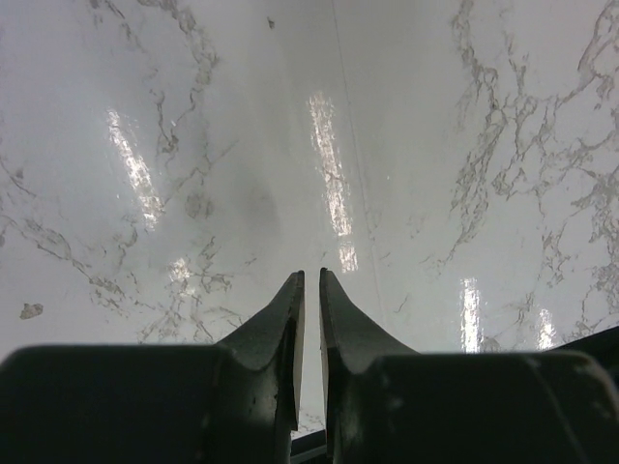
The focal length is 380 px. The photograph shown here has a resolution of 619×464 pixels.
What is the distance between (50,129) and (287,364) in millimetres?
139

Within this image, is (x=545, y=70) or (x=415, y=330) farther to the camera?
(x=415, y=330)

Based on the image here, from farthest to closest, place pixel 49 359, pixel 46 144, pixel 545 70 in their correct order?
pixel 545 70
pixel 46 144
pixel 49 359

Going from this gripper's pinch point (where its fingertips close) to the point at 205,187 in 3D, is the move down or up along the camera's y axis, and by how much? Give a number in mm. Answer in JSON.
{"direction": "up", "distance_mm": 40}

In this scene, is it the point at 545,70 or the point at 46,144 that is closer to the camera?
the point at 46,144

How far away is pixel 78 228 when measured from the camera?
167 mm

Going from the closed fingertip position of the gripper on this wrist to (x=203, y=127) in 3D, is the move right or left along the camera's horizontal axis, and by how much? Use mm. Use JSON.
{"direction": "left", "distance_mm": 47}

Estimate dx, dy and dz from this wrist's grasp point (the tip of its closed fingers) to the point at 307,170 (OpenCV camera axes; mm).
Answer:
(-2, -48, 32)

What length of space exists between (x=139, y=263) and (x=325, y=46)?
0.130 meters

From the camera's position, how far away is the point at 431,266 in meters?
0.219

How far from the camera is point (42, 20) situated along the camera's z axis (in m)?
0.138

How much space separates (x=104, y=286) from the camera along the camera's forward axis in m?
0.180

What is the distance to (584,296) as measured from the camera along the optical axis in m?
0.259

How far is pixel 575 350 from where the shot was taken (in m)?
0.280

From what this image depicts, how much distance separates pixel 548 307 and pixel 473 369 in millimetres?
268

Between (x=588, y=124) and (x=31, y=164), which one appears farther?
(x=588, y=124)

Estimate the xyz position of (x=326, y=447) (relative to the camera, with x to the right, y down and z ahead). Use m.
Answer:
(0.008, 0.146, 0.257)

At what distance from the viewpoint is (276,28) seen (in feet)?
0.511

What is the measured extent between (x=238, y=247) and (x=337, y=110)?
8.1 centimetres

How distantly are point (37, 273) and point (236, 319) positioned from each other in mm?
94

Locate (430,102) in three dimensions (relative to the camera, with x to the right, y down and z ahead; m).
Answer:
(0.056, -0.063, 0.182)

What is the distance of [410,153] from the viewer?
190mm

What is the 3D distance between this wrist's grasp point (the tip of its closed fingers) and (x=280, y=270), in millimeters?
51

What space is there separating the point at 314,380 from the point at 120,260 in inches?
5.16

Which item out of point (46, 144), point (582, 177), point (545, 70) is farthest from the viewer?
point (582, 177)

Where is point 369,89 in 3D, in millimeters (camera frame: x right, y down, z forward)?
(25, -66, 173)

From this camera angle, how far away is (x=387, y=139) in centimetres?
18.4
